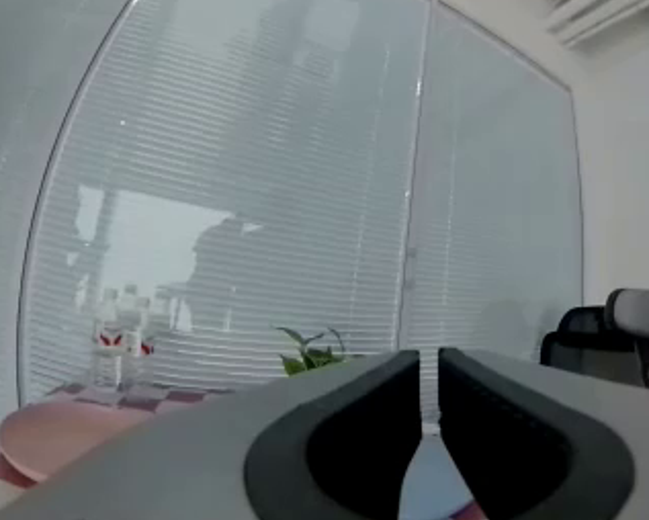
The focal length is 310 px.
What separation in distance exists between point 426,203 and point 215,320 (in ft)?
2.445

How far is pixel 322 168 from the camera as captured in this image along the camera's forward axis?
0.925 meters

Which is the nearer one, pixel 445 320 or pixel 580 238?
pixel 445 320

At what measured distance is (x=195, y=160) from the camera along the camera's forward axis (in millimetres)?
834

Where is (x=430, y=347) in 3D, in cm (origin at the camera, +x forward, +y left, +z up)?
(100.9, -34.6, -30.7)

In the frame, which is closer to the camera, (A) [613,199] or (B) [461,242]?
(B) [461,242]

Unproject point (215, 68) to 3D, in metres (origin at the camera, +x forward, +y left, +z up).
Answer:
(0.833, 0.351, 0.539)

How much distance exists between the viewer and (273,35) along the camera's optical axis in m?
0.868

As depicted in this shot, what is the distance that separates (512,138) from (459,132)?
33.2cm

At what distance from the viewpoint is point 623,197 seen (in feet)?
3.757

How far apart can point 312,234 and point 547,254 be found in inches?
42.99

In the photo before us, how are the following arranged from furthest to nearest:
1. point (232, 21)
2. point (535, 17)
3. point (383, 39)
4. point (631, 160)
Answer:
point (535, 17), point (631, 160), point (383, 39), point (232, 21)

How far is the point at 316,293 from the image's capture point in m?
0.924

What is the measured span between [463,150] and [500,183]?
0.755 feet

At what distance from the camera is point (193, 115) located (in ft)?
2.710

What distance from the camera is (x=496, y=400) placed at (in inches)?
2.76

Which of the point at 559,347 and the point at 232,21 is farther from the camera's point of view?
the point at 559,347

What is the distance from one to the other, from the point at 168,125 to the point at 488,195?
1.128m

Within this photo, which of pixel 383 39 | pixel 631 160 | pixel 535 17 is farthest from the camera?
pixel 535 17

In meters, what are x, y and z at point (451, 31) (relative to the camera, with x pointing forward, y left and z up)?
(1.056, -0.502, 1.016)

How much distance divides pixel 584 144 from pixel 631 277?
2.781 ft

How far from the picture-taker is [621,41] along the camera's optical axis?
108.4 cm

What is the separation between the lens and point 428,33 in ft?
3.368
